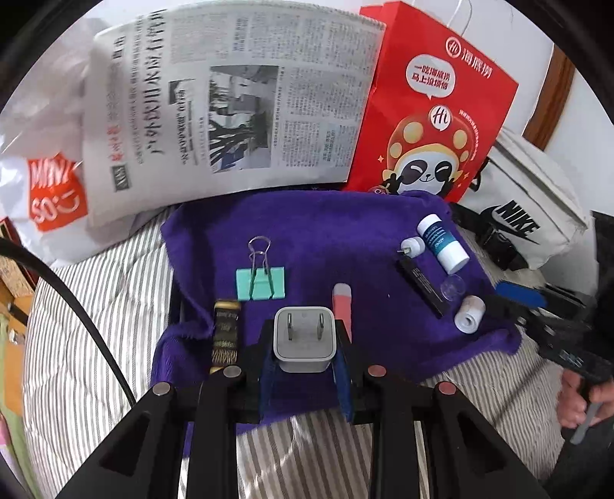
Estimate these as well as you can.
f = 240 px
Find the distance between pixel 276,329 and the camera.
99 mm
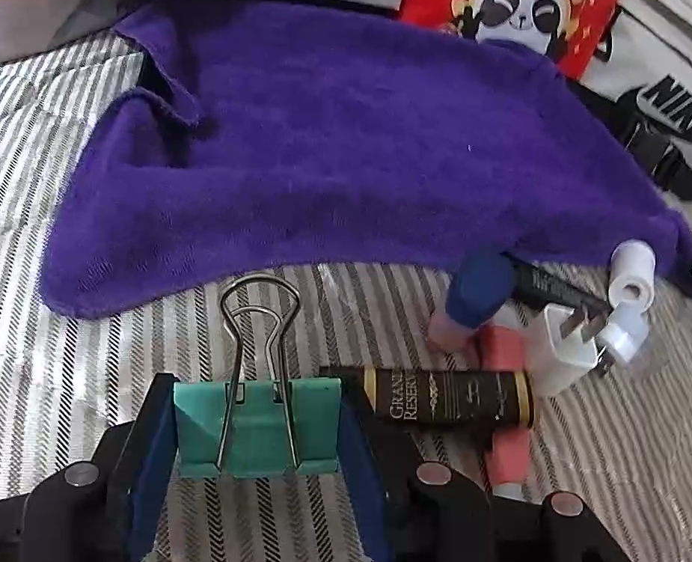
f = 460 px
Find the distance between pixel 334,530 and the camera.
126 mm
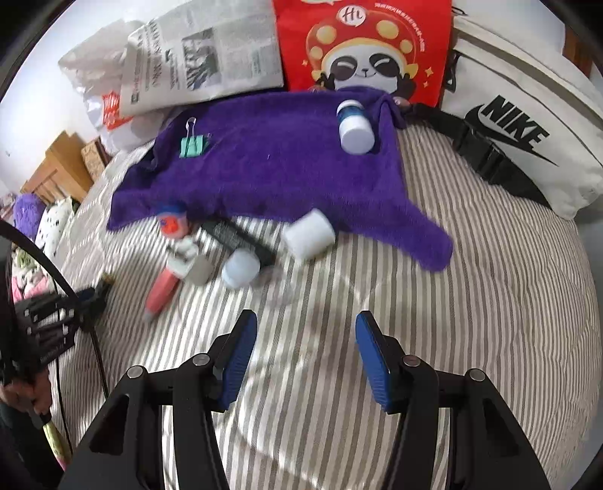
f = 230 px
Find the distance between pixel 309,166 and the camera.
228 mm
